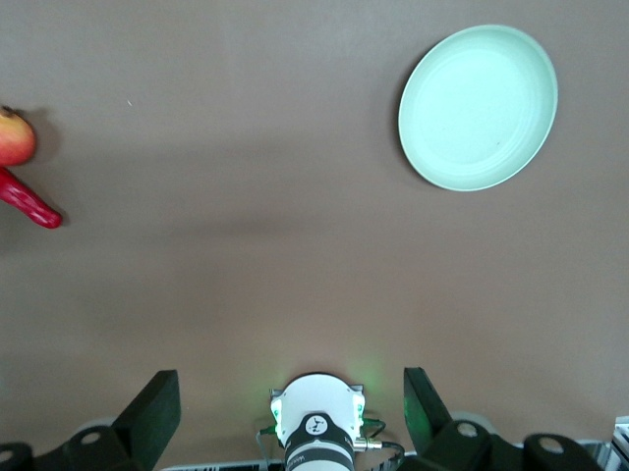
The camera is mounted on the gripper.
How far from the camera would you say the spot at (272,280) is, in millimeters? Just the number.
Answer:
658
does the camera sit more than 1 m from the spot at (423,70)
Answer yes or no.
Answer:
No.
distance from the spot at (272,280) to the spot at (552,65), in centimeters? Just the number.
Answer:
53.3
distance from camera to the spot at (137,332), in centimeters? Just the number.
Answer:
69.6
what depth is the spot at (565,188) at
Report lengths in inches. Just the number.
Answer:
23.7
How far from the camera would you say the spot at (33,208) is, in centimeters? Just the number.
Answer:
57.5
